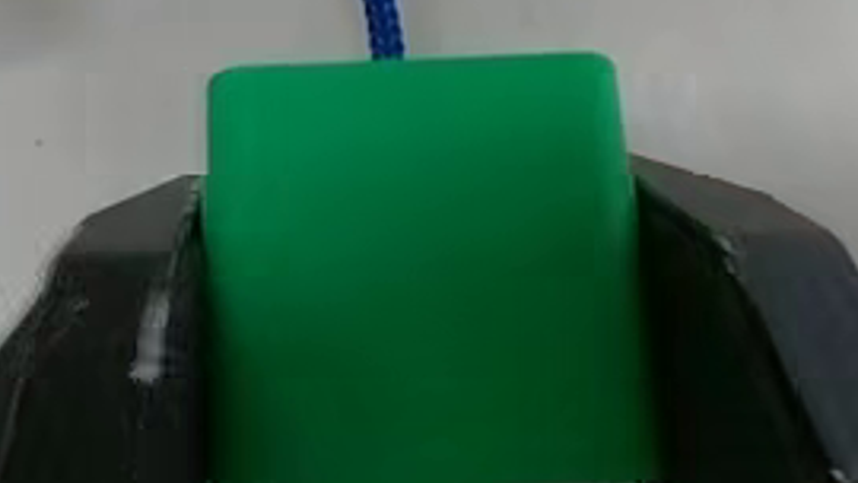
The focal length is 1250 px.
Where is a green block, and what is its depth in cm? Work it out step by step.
Pixel: (421, 220)
Edge pixels: (210, 285), (635, 268)
Size in pixels = √((635 − 210)² + (285 − 268)²) = 425 px
Physical size ≈ 2.8 cm
Distance = focal length × physical size / size in pixels = 1250 × 2.8 / 425 = 8.2 cm
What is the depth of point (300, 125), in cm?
8.4
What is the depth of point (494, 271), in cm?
8.2
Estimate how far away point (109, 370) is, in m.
0.069
